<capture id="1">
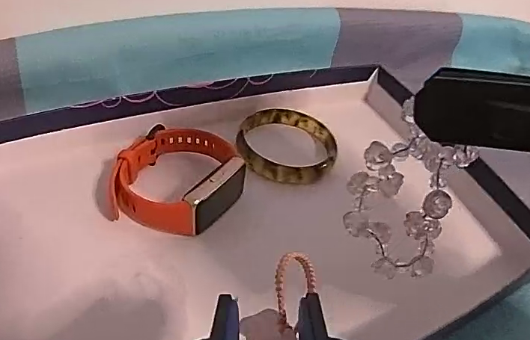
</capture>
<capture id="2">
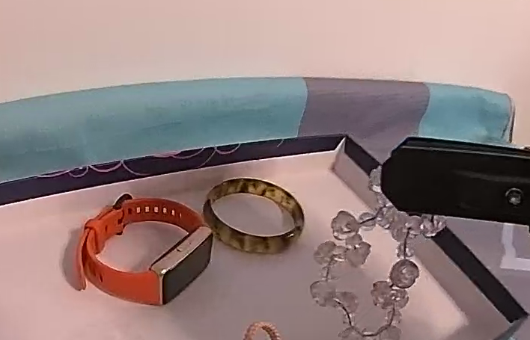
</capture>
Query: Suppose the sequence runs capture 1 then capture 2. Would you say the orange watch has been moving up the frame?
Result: no
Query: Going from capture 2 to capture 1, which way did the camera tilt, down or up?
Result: down
